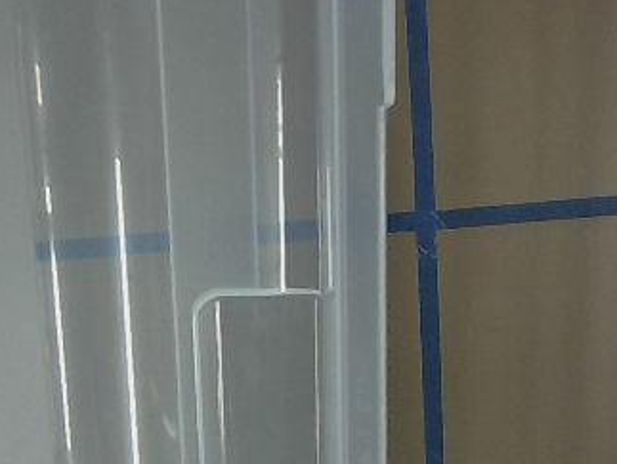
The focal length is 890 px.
The image puts the point at (130, 52) at a depth of 0.420 metres.
The z-distance from the camera to the point at (358, 417) is 0.262 metres.
The camera depth at the point at (535, 90) is 0.436 metres.
The camera depth at the point at (220, 151) is 0.433 metres.
The depth of the point at (350, 384) is 0.263 metres.
The 3D distance between the point at (220, 151) and the point at (535, 90) comes to 0.157 metres.
The image puts the point at (153, 151) at a depth of 0.431 metres.
Relative to the camera, the point at (46, 342) sits at a depth of 0.447 metres.
